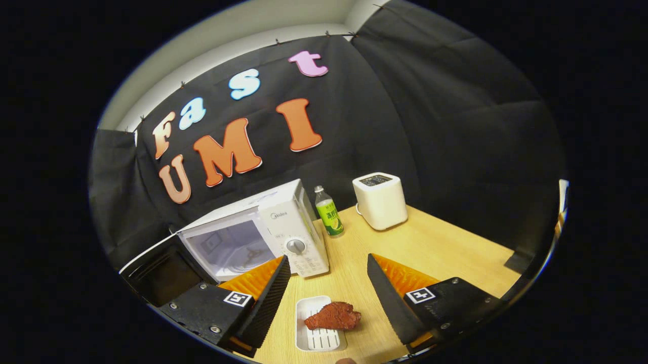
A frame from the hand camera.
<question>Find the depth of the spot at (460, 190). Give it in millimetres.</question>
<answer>Maybe 603 millimetres.</answer>
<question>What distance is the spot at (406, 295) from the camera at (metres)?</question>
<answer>0.07 metres or so.</answer>
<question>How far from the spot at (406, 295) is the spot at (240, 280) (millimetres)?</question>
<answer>I'd say 111 millimetres.</answer>
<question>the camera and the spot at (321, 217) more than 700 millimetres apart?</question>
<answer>no</answer>
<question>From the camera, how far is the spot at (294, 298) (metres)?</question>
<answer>0.29 metres or so.</answer>
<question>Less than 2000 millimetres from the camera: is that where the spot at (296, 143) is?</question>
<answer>yes</answer>
